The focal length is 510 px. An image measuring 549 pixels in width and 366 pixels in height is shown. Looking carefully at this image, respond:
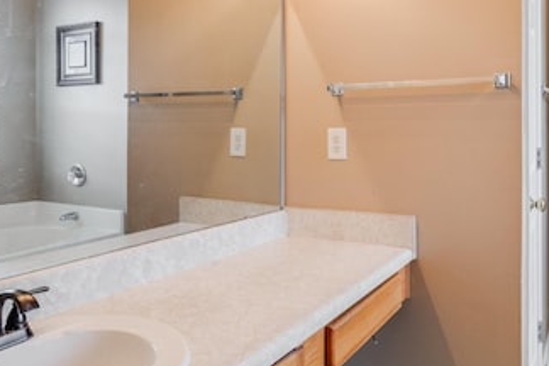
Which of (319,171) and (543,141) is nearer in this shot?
(319,171)

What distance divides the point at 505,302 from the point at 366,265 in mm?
503

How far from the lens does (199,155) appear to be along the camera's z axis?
1.73 metres

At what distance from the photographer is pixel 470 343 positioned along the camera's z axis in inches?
68.7

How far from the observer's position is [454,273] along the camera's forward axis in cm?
175

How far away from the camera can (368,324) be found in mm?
1495

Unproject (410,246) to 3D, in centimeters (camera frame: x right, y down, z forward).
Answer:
(49, 22, 180)

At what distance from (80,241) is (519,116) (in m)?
1.34

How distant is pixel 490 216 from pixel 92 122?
1.26 m

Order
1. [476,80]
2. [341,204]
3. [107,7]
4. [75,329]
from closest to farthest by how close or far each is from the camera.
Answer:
[75,329]
[107,7]
[476,80]
[341,204]

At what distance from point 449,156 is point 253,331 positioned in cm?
99

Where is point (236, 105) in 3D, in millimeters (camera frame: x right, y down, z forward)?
(-138, -290, 1881)

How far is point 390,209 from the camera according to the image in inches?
72.5

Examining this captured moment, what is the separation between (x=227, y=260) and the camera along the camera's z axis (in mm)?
1668

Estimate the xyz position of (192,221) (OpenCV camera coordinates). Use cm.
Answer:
(-26, 12, 165)

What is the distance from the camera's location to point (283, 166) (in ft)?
6.74

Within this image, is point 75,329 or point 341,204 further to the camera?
point 341,204

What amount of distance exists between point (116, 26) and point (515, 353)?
1.59 metres

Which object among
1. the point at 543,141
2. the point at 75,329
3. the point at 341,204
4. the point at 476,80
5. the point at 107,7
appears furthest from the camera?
the point at 543,141

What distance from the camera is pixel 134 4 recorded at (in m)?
1.46

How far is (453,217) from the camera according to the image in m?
1.73

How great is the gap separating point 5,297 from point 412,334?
1.36 meters

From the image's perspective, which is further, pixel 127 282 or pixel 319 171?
pixel 319 171
